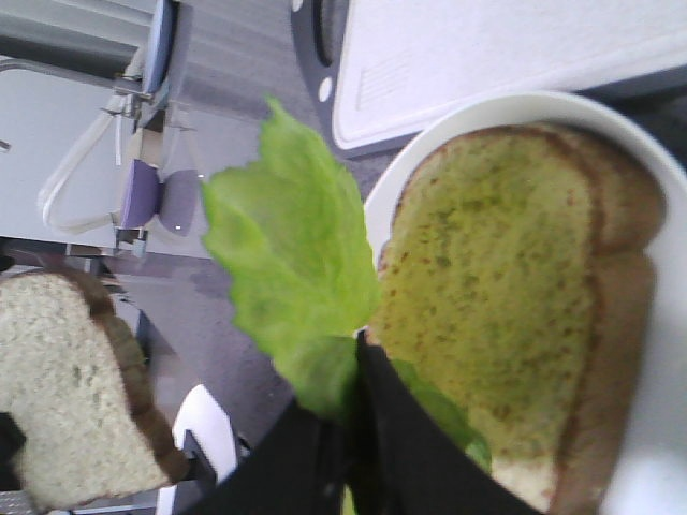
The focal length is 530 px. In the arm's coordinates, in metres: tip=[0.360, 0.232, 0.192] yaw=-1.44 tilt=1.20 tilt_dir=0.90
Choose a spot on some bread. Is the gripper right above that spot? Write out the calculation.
Bread: pixel (75, 391)
Spot straight below the gripper: (536, 399)
Gap right in the picture ~ -0.230 m
Gap up in the picture ~ 0.022 m
Picture right, in the arm's axes = (cos(yaw), sin(yaw)) = (cos(-1.44), sin(-1.44)) = (0.130, -0.991)
Picture up, in the arm's axes = (-sin(yaw), cos(yaw)) = (0.991, 0.130)
Move = gap right * picture right + gap up * picture up = -0.230 * (0.130, -0.991) + 0.022 * (0.991, 0.130) = (-0.008, 0.231) m
Goal = tip + move = (0.360, 0.232) + (-0.008, 0.231) = (0.352, 0.463) m
Length of the move = sqrt((-0.008)**2 + 0.231**2) = 0.231 m
Lined up (within 0.02 m)? 0.231 >= 0.02, so no
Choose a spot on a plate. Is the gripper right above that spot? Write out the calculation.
Plate: pixel (649, 477)
Spot straight below the gripper: (536, 399)
Gap right in the picture ~ 0.016 m
Gap up in the picture ~ -0.019 m
Picture right, in the arm's axes = (cos(yaw), sin(yaw)) = (cos(-1.44), sin(-1.44)) = (0.130, -0.991)
Picture up, in the arm's axes = (-sin(yaw), cos(yaw)) = (0.991, 0.130)
Move = gap right * picture right + gap up * picture up = 0.016 * (0.130, -0.991) + (-0.019) * (0.991, 0.130) = (-0.017, -0.018) m
Goal = tip + move = (0.360, 0.232) + (-0.017, -0.018) = (0.343, 0.214) m
Length of the move = sqrt((-0.017)**2 + (-0.018)**2) = 0.025 m
Lined up (within 0.02 m)? 0.025 >= 0.02, so no
